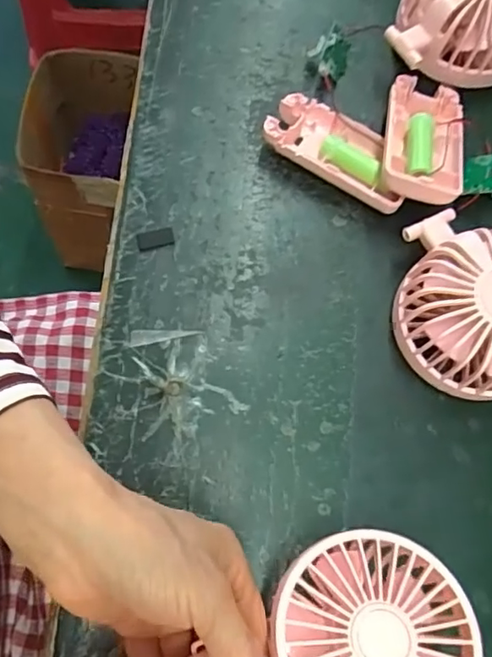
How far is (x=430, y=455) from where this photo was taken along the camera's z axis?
1.047ft

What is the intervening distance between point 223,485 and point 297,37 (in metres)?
0.298

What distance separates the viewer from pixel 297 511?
11.82 inches

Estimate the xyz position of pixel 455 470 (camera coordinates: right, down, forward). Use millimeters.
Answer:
(114, 79, 318)

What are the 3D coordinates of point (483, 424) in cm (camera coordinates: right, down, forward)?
(13.2, 5.5, 32.8)

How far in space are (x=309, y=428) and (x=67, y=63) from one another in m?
0.751

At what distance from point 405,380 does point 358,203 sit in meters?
0.110

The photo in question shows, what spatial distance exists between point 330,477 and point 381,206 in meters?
0.162

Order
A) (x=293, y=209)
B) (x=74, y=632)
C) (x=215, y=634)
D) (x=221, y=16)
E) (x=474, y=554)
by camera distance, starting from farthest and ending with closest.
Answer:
(x=221, y=16)
(x=293, y=209)
(x=474, y=554)
(x=74, y=632)
(x=215, y=634)

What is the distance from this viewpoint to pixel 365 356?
332mm

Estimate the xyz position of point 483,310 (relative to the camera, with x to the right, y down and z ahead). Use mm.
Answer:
(117, -8, 296)

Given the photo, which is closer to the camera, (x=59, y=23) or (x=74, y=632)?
(x=74, y=632)

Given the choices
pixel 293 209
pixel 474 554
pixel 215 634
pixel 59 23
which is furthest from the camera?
pixel 59 23

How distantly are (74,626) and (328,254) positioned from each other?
0.252 meters

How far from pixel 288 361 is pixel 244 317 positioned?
0.121 ft

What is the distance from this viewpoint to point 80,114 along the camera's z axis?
2.952ft

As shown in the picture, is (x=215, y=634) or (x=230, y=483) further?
(x=230, y=483)

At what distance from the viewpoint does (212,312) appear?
33.2 cm

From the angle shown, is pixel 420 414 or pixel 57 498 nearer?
pixel 57 498

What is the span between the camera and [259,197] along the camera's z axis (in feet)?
1.173

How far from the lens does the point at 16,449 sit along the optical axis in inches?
9.24

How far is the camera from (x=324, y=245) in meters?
0.351

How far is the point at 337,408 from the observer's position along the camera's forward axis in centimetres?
32.0
